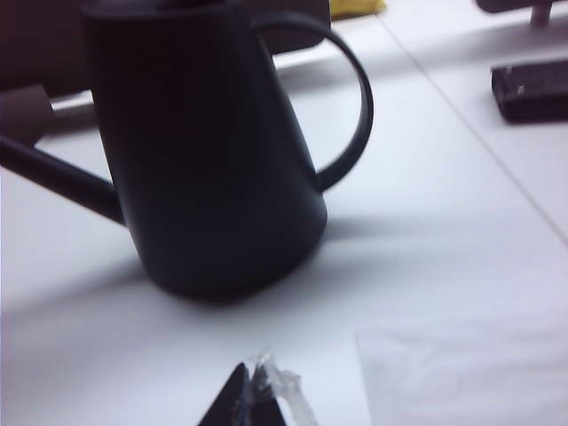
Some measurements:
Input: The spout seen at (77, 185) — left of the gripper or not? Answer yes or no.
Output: Yes
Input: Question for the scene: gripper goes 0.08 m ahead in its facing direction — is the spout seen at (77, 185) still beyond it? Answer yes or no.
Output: Yes
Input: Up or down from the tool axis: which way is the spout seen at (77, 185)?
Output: Down
